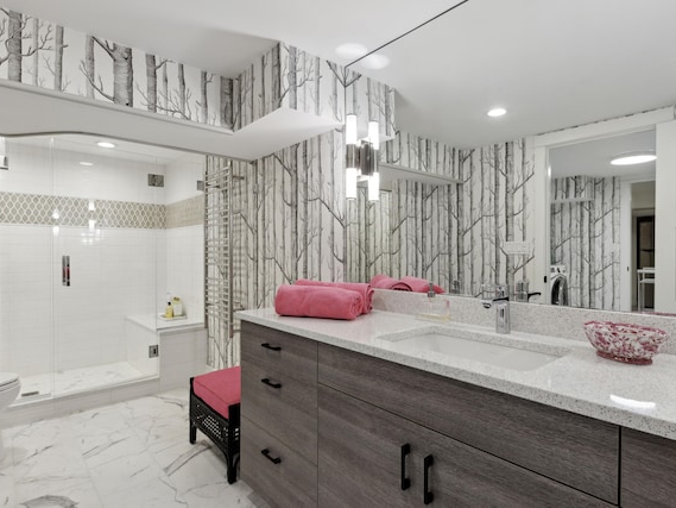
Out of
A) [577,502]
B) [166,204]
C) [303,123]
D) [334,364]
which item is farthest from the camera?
[166,204]

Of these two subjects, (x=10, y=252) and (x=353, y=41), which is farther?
(x=10, y=252)

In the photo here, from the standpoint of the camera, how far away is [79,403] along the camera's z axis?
2.95 metres

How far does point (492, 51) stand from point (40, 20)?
2.02 m

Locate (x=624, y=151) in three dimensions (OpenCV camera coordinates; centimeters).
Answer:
(90, -32, 115)

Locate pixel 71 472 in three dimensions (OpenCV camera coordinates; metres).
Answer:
(-1.48, 1.22, 2.12)

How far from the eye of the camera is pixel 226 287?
3322 mm

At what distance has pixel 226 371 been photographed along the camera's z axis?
2391 mm

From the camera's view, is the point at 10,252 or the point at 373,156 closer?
the point at 373,156

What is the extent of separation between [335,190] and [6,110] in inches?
68.2

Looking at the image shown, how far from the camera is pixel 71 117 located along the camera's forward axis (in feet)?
6.63

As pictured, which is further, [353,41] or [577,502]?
[353,41]

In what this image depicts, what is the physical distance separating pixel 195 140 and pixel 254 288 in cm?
117

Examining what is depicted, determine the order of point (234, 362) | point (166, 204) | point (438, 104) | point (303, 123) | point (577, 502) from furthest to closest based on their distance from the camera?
point (166, 204) → point (234, 362) → point (303, 123) → point (438, 104) → point (577, 502)

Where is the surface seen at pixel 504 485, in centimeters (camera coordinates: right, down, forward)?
(38, 52, 84)

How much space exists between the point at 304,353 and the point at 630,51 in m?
1.51

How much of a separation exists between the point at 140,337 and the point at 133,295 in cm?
49

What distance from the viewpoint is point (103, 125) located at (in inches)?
84.7

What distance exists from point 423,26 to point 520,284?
120 cm

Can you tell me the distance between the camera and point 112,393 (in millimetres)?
3087

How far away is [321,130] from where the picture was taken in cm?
220

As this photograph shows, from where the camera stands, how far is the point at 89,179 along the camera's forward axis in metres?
3.62

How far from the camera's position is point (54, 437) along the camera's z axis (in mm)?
2530
